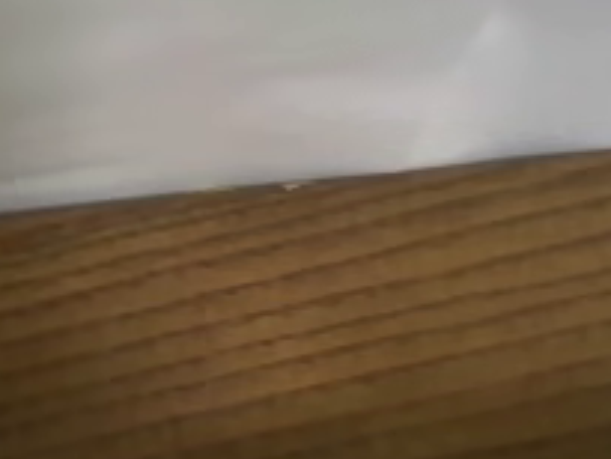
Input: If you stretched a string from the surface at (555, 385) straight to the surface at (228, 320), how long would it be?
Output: Close to 83 mm.
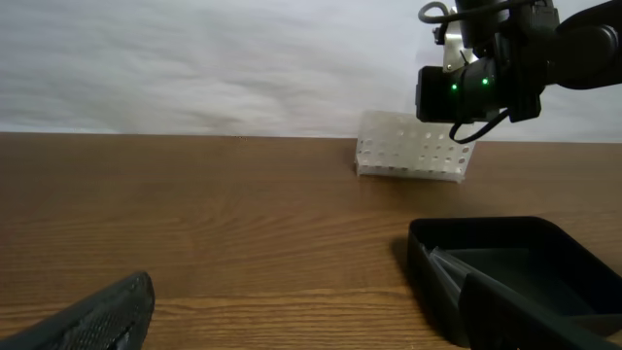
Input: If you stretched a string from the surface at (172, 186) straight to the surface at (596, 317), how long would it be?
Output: Close to 499 mm.
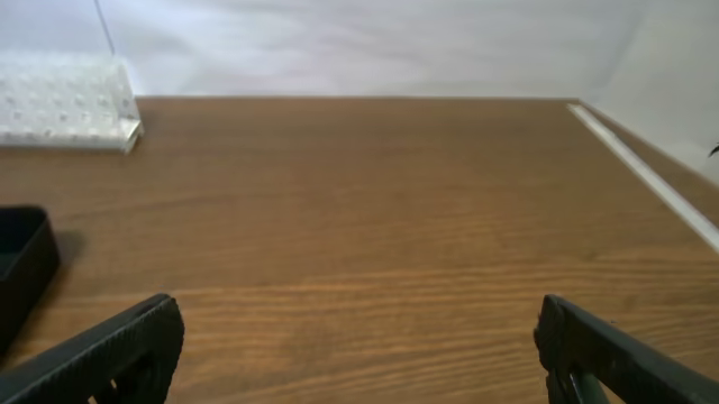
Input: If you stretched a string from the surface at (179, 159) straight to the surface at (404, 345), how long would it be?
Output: Close to 330 mm.
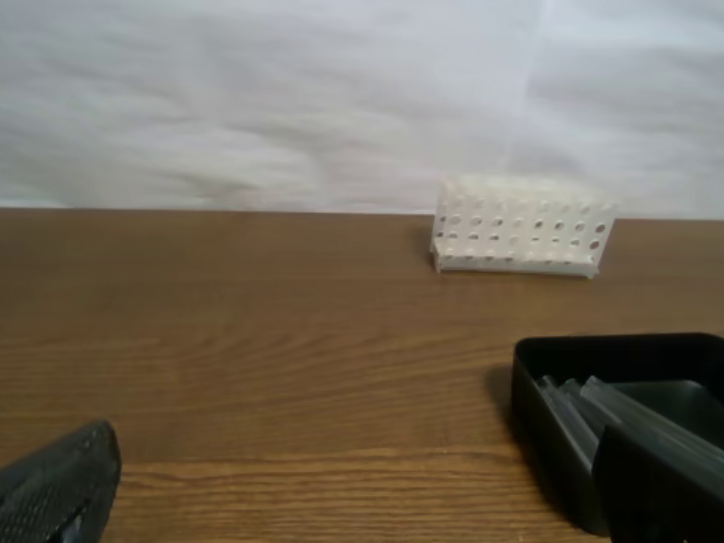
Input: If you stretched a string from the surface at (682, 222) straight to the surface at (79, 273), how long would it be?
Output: Close to 782 mm.
